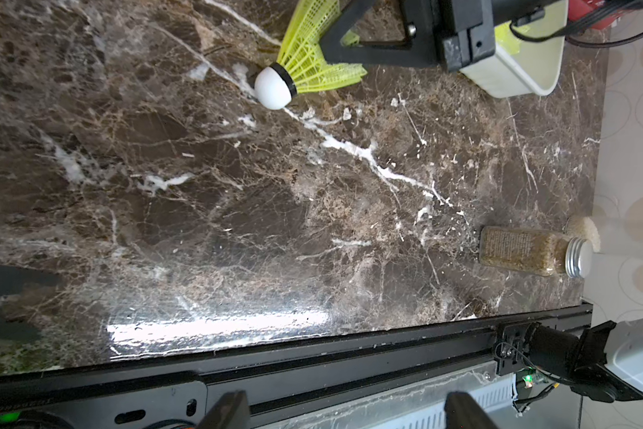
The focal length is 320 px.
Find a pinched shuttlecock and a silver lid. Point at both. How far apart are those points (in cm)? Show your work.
Pinched shuttlecock: pixel (299, 72), depth ~ 23.0 cm
Silver lid: pixel (580, 251), depth ~ 34.9 cm
Offset across the image ~ 31.7 cm
Depth offset = 34.9 - 23.0 = 11.9 cm
Straight-line distance = sqrt(offset across the image**2 + depth offset**2) = sqrt(31.7**2 + 11.9**2) = 33.9 cm
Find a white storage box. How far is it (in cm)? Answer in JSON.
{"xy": [507, 75], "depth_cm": 35.0}
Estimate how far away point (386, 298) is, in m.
0.336
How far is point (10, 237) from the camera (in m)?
0.169
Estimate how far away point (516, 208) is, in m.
0.491
